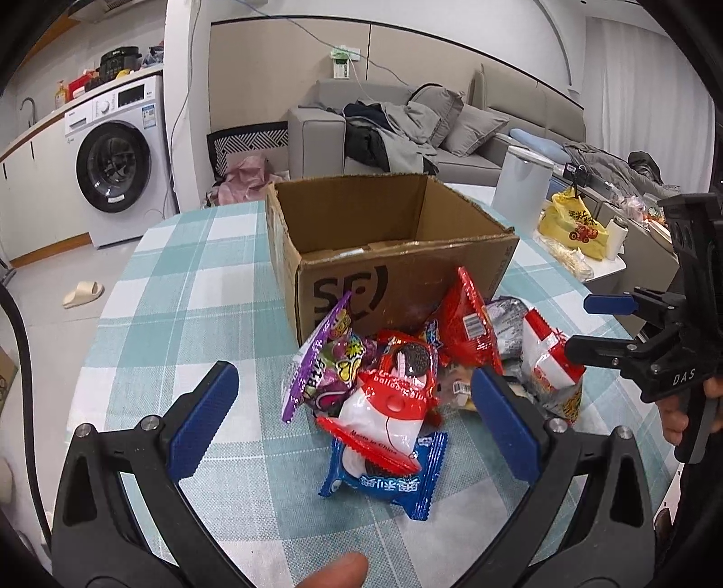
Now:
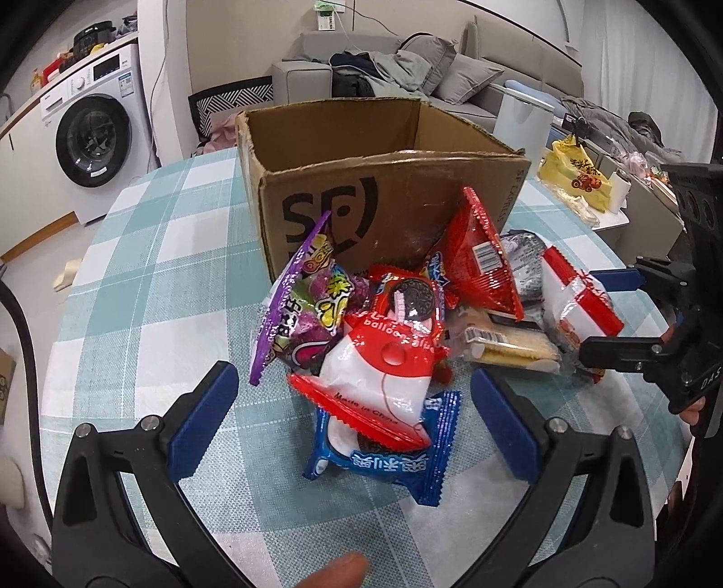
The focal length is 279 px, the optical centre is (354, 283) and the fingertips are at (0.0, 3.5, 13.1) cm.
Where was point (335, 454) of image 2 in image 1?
[348, 476]
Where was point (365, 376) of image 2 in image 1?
[373, 419]
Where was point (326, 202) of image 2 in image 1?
[348, 284]
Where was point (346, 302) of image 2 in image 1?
[360, 362]
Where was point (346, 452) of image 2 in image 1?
[356, 474]
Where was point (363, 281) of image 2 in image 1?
[372, 343]
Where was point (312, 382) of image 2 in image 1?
[333, 422]
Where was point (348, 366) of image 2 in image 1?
[360, 411]
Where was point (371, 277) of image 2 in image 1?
[379, 339]
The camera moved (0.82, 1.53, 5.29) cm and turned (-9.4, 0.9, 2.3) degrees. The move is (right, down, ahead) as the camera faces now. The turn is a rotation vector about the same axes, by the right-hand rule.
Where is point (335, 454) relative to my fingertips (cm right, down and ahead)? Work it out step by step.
Same point in image 1: (348, 476)
Lens distortion: too large to triangulate
Estimated depth ≈ 13.4 cm
Right of the camera ≈ -1.0 cm
Down from the camera ≈ 9.5 cm
From the fingertips = (right, down, depth) - fingertips = (-1.0, 9.5, 13.4) - (0.0, 3.5, 13.1) = (-1.0, 6.0, 0.3) cm
Between the fingers? no
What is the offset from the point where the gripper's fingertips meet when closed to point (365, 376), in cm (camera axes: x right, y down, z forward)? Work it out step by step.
Same point in image 1: (373, 419)
Lens distortion: too large to triangulate
Estimated depth ≈ 14.0 cm
Right of the camera ≈ 0.6 cm
Down from the camera ≈ 4.9 cm
From the fingertips = (right, down, depth) - fingertips = (0.6, 4.9, 14.0) - (0.0, 3.5, 13.1) = (0.6, 1.4, 0.9) cm
Between the fingers? maybe
